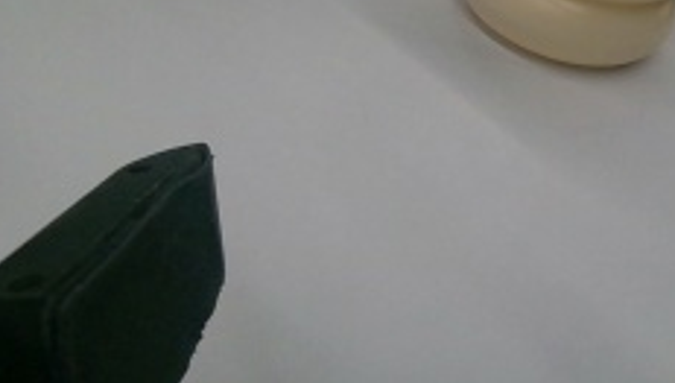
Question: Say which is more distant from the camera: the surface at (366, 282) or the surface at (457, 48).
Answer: Of the surface at (366, 282) and the surface at (457, 48), the one with the larger depth is the surface at (457, 48).

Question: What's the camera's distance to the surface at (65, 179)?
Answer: The camera's distance to the surface at (65, 179) comes out to 190 millimeters.

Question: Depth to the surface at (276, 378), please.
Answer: The camera is separated from the surface at (276, 378) by 156 millimeters.

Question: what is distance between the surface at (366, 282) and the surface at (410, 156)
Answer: In the real scene, the surface at (366, 282) and the surface at (410, 156) are separated by 53 millimeters, point to point.

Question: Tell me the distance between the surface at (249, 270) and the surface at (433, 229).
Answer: The distance separating the surface at (249, 270) and the surface at (433, 229) is roughly 54 millimeters.

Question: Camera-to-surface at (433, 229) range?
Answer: Seen from the camera, the surface at (433, 229) lies at a depth of 191 millimeters.

